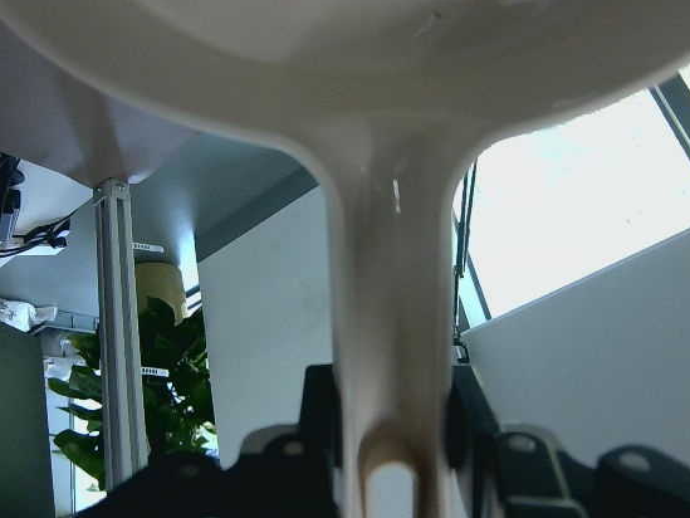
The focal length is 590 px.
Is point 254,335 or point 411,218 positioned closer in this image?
point 411,218

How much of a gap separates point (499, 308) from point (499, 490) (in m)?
1.775

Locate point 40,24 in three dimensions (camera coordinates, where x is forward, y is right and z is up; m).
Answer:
(0.139, -0.072, 0.056)

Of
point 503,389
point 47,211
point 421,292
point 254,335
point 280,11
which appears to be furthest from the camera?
point 254,335

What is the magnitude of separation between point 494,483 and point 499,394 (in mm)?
1605

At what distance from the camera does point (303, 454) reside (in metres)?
0.106

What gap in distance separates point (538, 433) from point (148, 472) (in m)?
0.072

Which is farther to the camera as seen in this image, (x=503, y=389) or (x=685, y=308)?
(x=503, y=389)

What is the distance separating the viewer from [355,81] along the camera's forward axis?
7.16 inches

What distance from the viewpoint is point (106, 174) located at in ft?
2.261

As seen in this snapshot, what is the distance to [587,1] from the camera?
6.86 inches

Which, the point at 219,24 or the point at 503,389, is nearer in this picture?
the point at 219,24

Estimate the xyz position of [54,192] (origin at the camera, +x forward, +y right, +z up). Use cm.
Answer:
(81.8, -40.4, 9.2)

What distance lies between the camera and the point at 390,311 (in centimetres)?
14.3

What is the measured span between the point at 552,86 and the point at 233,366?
1.919 metres

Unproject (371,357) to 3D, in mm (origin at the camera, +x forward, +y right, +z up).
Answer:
(145, 6, -24)

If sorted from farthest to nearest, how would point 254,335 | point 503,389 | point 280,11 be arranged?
point 254,335, point 503,389, point 280,11

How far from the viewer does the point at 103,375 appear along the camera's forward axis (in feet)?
2.063

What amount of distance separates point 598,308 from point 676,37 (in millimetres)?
1476

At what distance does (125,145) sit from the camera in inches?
25.75

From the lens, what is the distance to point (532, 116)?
0.147m

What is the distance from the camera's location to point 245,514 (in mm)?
100

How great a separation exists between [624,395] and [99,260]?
1236 mm
